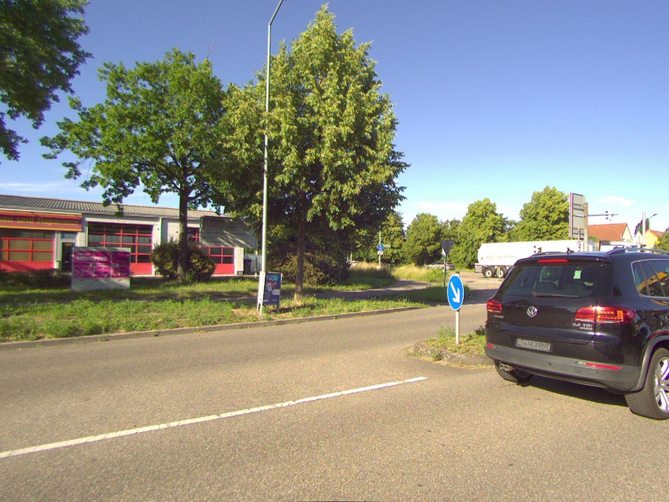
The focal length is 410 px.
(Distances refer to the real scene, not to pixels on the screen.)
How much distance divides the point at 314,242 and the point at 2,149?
15.3 m

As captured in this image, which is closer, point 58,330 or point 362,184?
point 58,330

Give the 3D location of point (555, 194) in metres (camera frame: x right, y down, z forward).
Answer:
(32.19, -7.85, 59.58)

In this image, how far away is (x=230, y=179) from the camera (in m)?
12.5

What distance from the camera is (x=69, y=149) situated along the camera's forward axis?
55.3 feet

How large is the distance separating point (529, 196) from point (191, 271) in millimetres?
58179

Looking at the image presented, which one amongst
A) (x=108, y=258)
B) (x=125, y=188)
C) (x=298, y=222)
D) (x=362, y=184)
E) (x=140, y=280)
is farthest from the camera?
(x=125, y=188)

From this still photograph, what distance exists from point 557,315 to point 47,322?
914 centimetres

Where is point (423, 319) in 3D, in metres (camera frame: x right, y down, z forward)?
(2.45, 1.82, 11.30)

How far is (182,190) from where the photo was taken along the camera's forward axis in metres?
19.4

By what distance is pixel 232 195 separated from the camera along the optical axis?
1230 centimetres

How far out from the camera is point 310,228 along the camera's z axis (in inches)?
605

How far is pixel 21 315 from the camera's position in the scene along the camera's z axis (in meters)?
9.03

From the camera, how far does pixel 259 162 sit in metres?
13.0

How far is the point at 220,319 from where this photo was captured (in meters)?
10.3

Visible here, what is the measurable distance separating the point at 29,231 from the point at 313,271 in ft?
60.2

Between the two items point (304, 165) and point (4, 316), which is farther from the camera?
point (304, 165)

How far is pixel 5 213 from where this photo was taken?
25.0 meters

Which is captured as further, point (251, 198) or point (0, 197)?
point (0, 197)

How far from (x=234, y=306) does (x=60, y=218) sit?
20369 millimetres

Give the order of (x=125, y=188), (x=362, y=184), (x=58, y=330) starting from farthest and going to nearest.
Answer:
1. (x=125, y=188)
2. (x=362, y=184)
3. (x=58, y=330)

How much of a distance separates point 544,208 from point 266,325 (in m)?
59.9

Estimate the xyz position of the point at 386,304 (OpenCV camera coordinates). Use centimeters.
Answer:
(188, 181, 1459)
